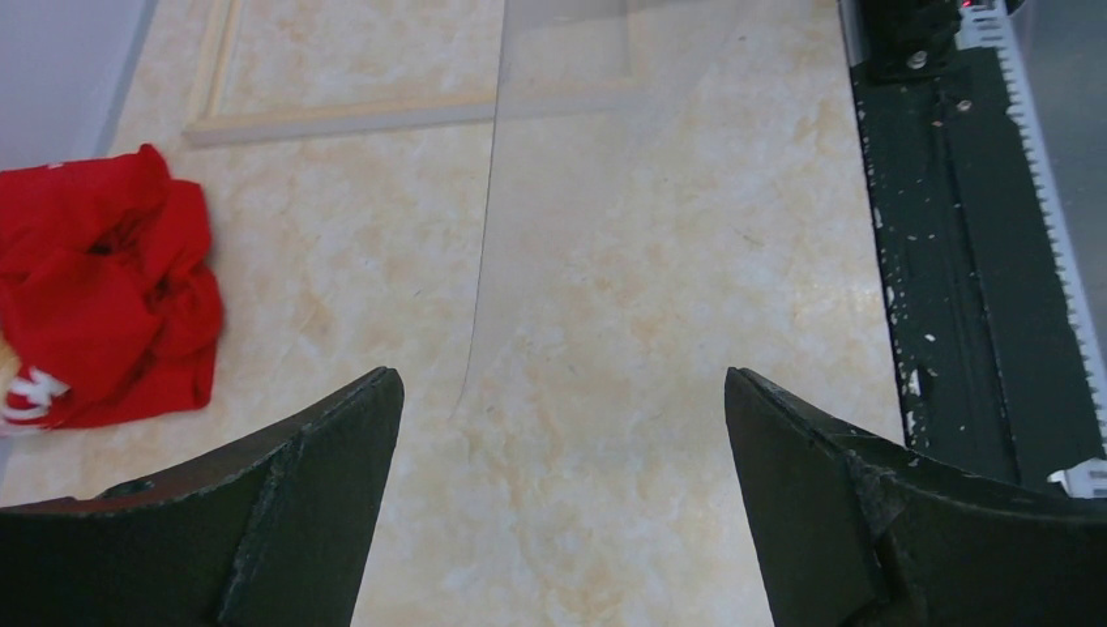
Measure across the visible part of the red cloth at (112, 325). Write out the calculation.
True size: about 22.1 cm
Edges: (85, 160), (128, 419)
Size in pixels = sqrt((128 - 85)^2 + (419 - 160)^2) = 263 px
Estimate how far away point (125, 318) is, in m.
0.404
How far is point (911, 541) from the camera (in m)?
0.070
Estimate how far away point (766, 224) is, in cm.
44.5
